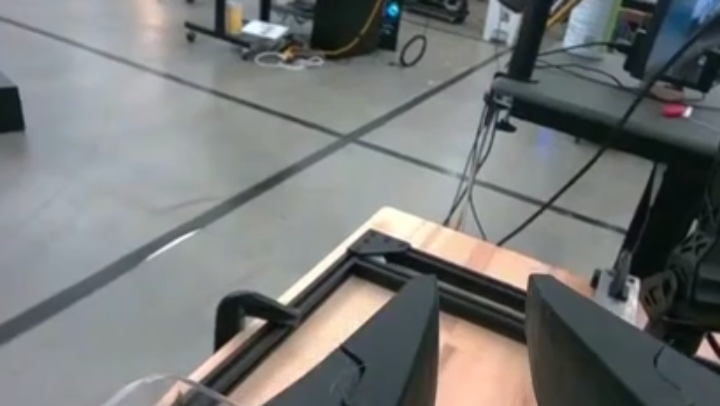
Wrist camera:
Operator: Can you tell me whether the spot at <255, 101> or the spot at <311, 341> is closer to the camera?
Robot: The spot at <311, 341>.
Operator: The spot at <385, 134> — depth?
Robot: 11.2 ft.
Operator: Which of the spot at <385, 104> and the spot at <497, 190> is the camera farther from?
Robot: The spot at <385, 104>.
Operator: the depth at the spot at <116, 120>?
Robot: 10.2 ft.
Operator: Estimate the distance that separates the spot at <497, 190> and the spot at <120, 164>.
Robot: 6.0 ft.
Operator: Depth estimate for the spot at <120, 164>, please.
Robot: 8.9 ft.
